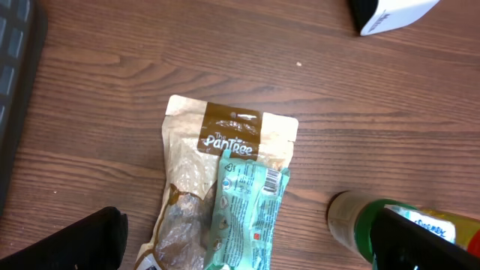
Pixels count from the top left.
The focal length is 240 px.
the green lid near (x=365, y=218) distance to camera: 22.2 cm
the teal packet near (x=252, y=184) lateral position vs fingertips: 1.2 cm right
fingertip plane to the teal packet near (x=252, y=184): 13.3 cm
lateral move to align with the green lid near (x=365, y=218): 11.5 cm right
the bottle near (x=355, y=206) fingertip range: 19.6 cm
